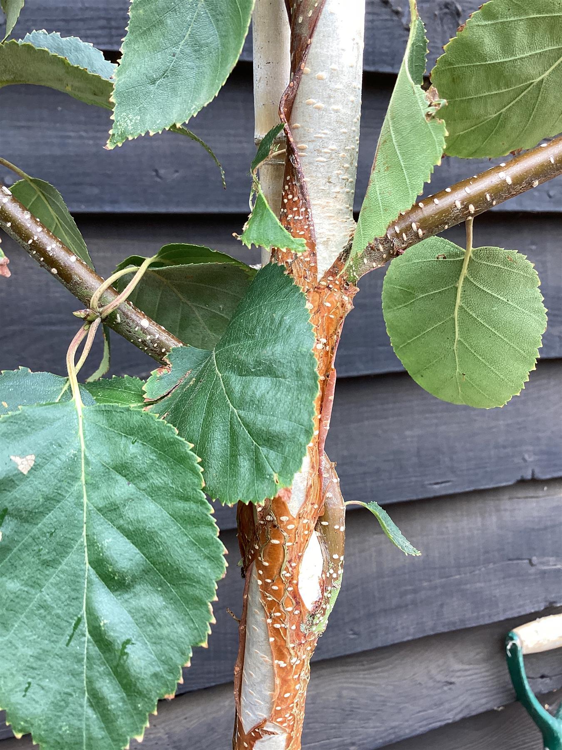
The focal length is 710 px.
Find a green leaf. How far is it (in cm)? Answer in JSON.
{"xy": [248, 393], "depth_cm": 23.5}
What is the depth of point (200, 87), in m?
0.217
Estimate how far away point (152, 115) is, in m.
0.215
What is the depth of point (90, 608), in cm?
22.4
